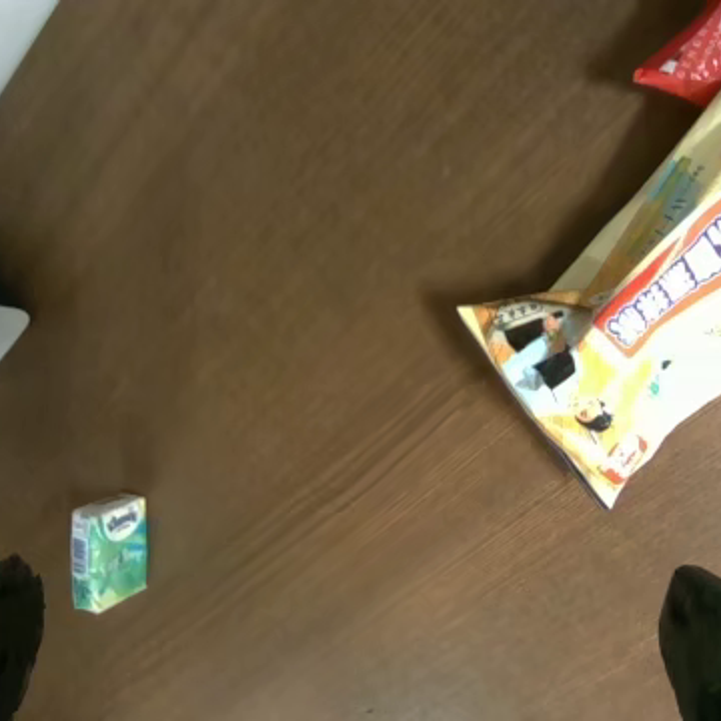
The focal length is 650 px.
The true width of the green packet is 5.7 cm.
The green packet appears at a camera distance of 46.8 cm.
